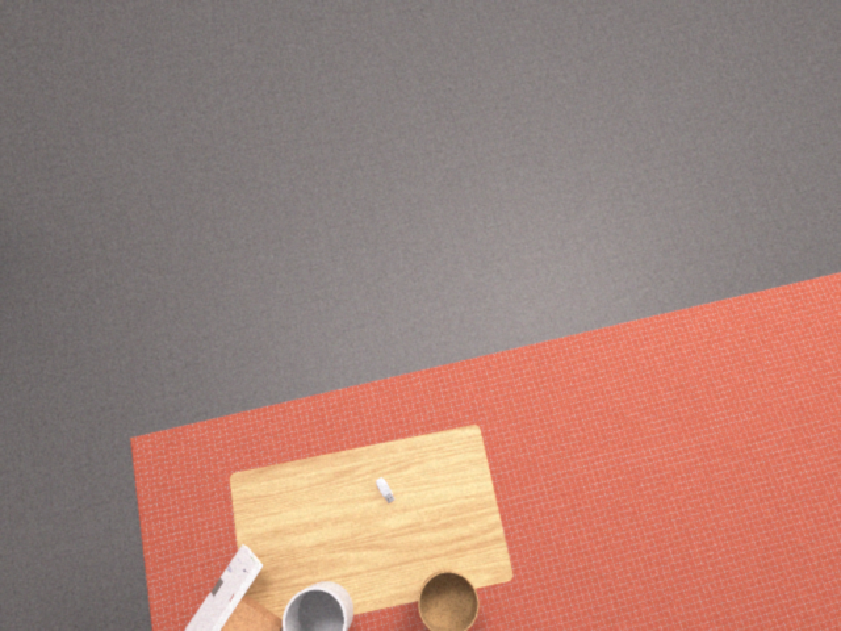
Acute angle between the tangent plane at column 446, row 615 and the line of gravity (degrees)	90°
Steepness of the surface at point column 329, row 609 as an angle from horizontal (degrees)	0°
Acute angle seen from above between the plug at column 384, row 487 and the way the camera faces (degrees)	34°
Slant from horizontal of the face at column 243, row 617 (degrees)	0°
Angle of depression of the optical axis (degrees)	72°
